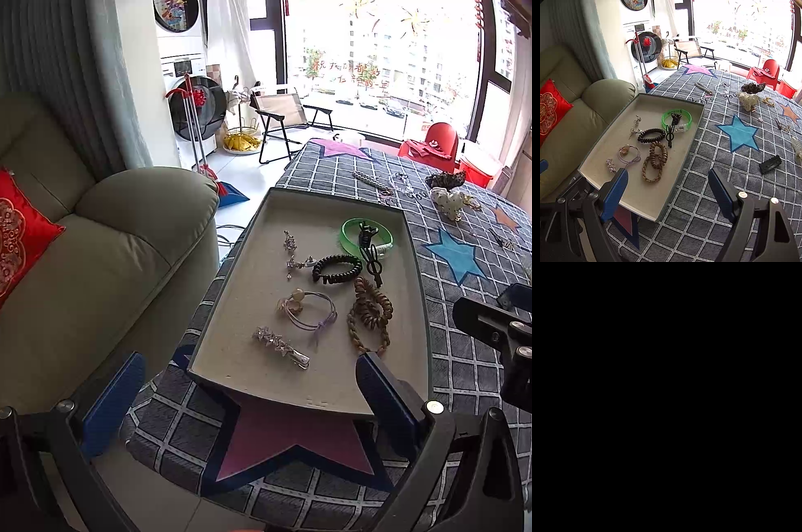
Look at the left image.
What distance is there between the green armchair @ 54,261 and the sparkly clip @ 281,348 (cm)? Answer in JSON.
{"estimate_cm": 56.6}
How much is the distance from point 167,260 to the grey tray @ 230,286 (cm)? Answer in JSON.
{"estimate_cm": 29.0}
distance from point 350,109 to point 262,274 (cm)? Answer in JSON.
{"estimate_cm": 216.8}
